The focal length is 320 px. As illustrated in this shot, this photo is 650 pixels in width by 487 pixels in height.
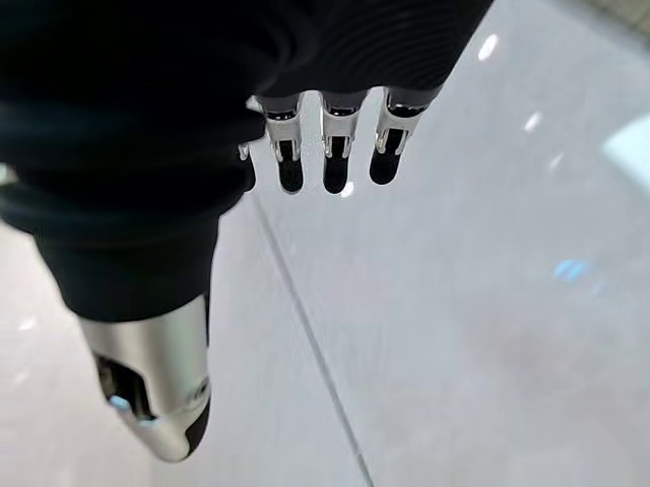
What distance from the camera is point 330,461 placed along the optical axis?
0.631 metres

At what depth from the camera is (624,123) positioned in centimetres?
40.5

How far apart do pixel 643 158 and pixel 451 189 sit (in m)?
0.230

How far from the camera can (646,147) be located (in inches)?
15.28

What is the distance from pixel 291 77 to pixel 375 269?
1.849ft

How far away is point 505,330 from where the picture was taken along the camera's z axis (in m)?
0.471

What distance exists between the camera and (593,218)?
0.418 m

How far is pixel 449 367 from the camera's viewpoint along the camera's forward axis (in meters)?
0.517

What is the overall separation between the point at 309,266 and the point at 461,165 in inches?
13.60

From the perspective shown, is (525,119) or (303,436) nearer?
(525,119)

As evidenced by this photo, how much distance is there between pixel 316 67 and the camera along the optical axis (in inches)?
2.66

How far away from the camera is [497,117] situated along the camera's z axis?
50.8cm

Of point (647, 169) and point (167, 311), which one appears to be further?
point (647, 169)

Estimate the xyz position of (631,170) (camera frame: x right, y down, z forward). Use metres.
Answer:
(0.402, -0.108, 0.397)

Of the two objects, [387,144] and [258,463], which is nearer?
[387,144]

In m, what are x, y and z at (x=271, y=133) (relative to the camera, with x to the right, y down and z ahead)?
(-0.022, -0.074, 0.192)

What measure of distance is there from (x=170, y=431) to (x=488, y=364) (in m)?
0.477

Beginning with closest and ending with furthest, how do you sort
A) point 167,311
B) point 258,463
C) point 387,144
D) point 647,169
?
point 167,311 → point 387,144 → point 647,169 → point 258,463

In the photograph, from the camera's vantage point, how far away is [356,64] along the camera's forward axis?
0.067 metres

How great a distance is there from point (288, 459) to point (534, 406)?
0.459 m

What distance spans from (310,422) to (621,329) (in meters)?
0.517

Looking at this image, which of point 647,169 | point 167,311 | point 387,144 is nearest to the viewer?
point 167,311

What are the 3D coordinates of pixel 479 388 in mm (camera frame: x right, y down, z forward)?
(257, 197, 484)
